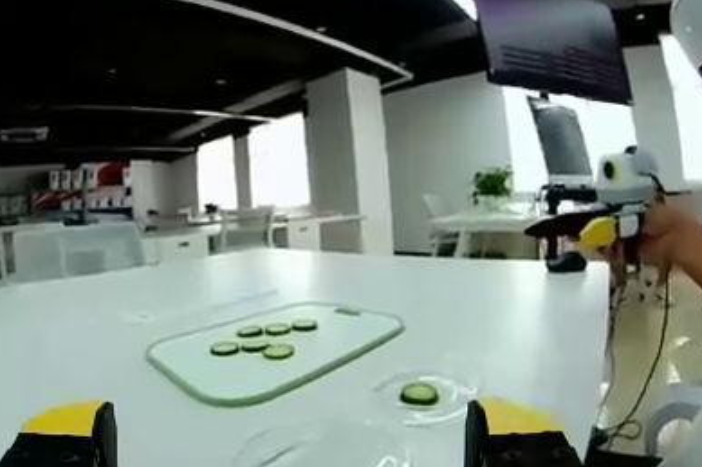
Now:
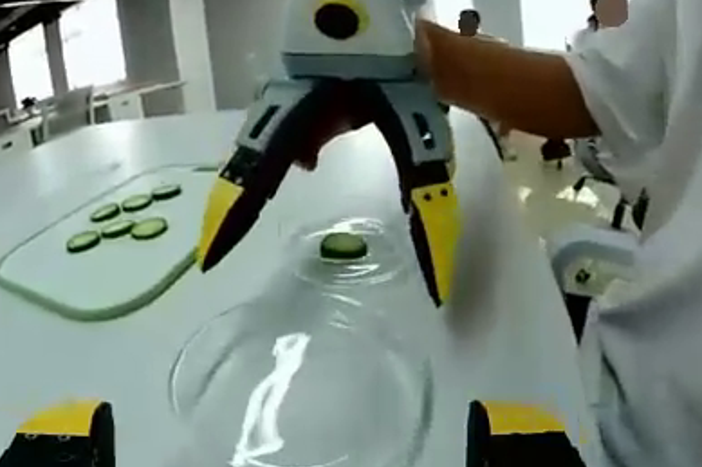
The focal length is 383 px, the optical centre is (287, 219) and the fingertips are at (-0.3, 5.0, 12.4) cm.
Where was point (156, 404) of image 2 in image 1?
out of view
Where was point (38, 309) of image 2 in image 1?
[176, 387]
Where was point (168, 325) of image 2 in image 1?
[263, 421]
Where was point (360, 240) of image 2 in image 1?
[434, 391]
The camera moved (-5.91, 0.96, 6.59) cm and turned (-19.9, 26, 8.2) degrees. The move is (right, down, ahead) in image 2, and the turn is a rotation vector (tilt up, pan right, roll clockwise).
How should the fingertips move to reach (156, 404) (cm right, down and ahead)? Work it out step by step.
In image 1: out of view, so can't triangulate
Estimated depth ≈ 15.2 cm
Right of the camera ≈ -6.0 cm
Down from the camera ≈ 8.4 cm
From the fingertips = (right, down, depth) - fingertips = (-6.0, 8.4, 15.2) - (-0.3, 5.0, 12.4) = (-5.7, 3.4, 2.8) cm
Is that point where the fingertips would close? no
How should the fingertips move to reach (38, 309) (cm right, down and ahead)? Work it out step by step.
In image 1: (176, 387)
Lens distortion: too large to triangulate
Estimated depth ≈ 22.4 cm
Right of the camera ≈ -17.6 cm
Down from the camera ≈ 6.4 cm
From the fingertips = (right, down, depth) - fingertips = (-17.6, 6.4, 22.4) - (-0.3, 5.0, 12.4) = (-17.3, 1.4, 10.0) cm
Is that point where the fingertips would close? no
